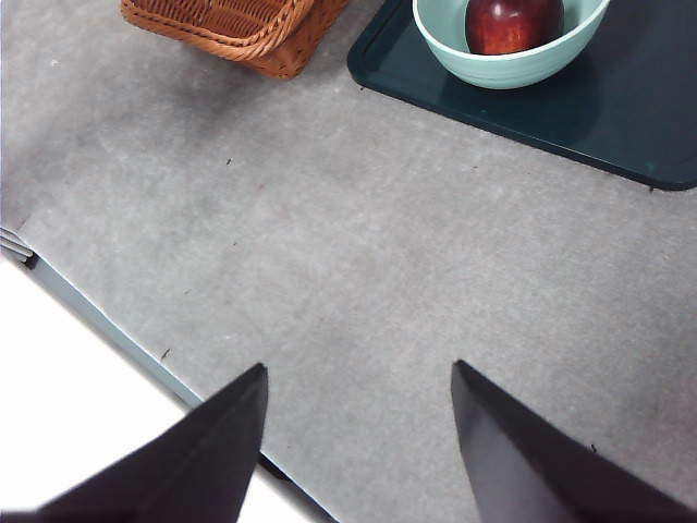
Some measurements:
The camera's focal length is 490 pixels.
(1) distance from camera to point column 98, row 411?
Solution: Roughly 0.343 meters.
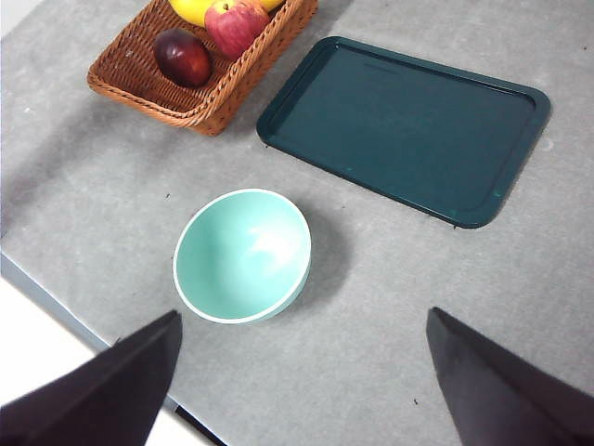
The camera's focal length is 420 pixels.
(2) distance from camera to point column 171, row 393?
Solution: Roughly 0.366 meters.
